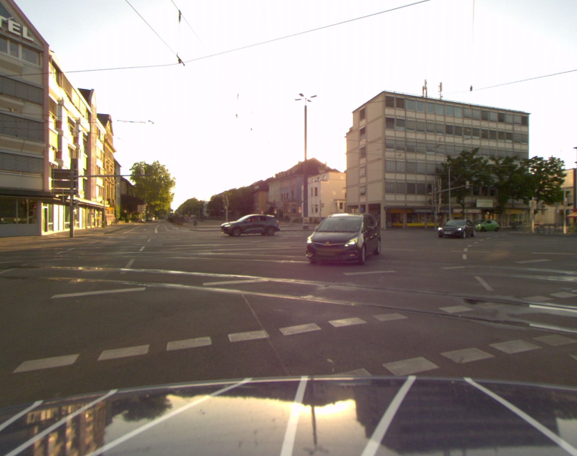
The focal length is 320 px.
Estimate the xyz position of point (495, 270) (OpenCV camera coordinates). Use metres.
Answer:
(6.09, 1.25, 9.02)

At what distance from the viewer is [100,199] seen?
53.0m

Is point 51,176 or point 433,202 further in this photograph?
point 433,202

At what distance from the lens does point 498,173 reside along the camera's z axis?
4384 centimetres

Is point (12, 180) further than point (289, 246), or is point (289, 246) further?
point (12, 180)

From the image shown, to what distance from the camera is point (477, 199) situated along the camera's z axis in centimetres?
4704

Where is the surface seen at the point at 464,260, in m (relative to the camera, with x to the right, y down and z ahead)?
(6.25, 1.16, 10.96)

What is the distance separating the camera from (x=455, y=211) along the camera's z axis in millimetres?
46050

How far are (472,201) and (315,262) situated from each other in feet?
160

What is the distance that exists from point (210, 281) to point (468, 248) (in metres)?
12.7

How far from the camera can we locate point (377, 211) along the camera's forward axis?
49.8 metres

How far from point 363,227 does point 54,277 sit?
9.10m

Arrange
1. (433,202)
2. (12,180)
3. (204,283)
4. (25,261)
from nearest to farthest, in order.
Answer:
(204,283)
(25,261)
(12,180)
(433,202)

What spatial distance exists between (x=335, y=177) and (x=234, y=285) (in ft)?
209

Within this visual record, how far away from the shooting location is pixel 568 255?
1173 centimetres

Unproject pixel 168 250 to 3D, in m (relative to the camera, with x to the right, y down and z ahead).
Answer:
(-5.57, 1.04, 15.30)

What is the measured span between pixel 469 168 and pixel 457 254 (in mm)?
37621

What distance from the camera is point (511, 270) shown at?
8.95m

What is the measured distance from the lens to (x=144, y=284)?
25.6 feet

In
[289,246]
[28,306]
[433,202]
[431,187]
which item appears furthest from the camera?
[431,187]

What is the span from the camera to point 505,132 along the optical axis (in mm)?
50423

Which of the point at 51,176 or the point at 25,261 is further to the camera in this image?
the point at 51,176

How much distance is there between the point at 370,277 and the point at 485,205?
160 ft
